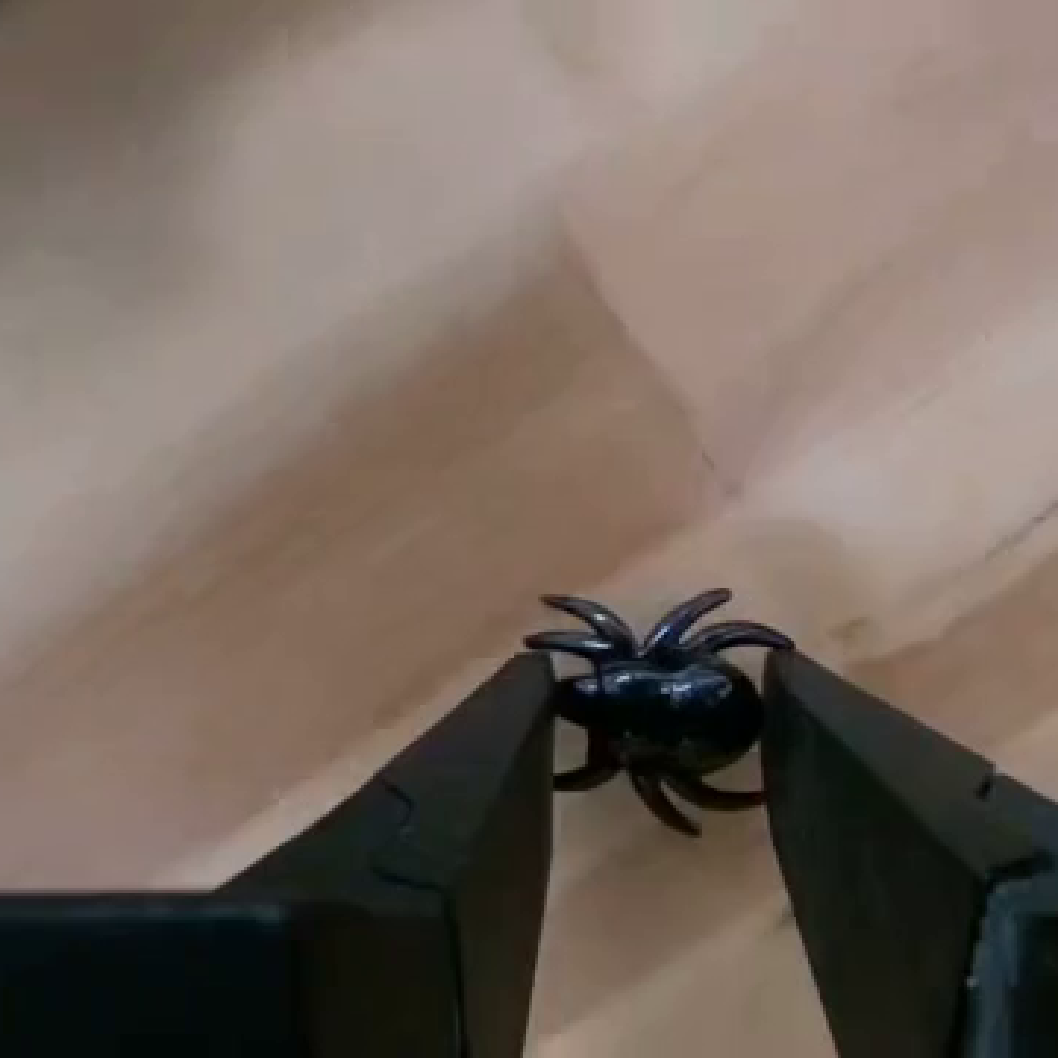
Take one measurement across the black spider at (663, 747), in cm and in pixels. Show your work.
True size ≈ 2.4 cm
Edges: (658, 620), (666, 820)
Size in the image = √((666 - 658)² + (820 - 620)²) = 200 px
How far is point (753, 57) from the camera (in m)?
0.108
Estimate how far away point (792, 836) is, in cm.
9.3
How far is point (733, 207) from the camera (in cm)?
11.0
